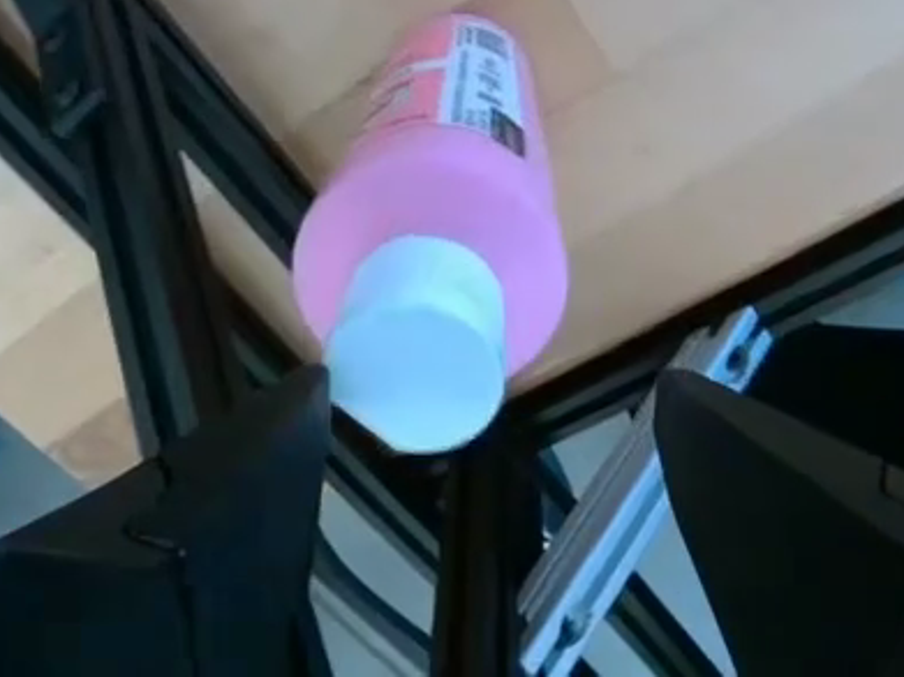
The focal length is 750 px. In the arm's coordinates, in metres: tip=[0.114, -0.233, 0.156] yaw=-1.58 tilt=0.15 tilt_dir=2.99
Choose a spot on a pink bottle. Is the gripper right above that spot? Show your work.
Pink bottle: pixel (449, 192)
Where the gripper would land: (489, 396)
Gap right in the image ≈ -0.006 m
Gap up in the image ≈ 0.020 m
Image right, in the arm's axes = (cos(yaw), sin(yaw)) = (cos(-1.58), sin(-1.58)) = (-0.009, -1.000)
Image up, in the arm's axes = (-sin(yaw), cos(yaw)) = (1.000, -0.009)
Move = gap right × image right + gap up × image up = -0.006 × (-0.009, -1.000) + 0.020 × (1.000, -0.009) = (0.020, 0.006) m
Target = tip + move = (0.114, -0.233) + (0.020, 0.006) = (0.134, -0.227) m
Length of the move = √(0.020² + 0.006²) = 0.021 m
Lined up (within 0.02 m)? 0.021 ≥ 0.02, so no
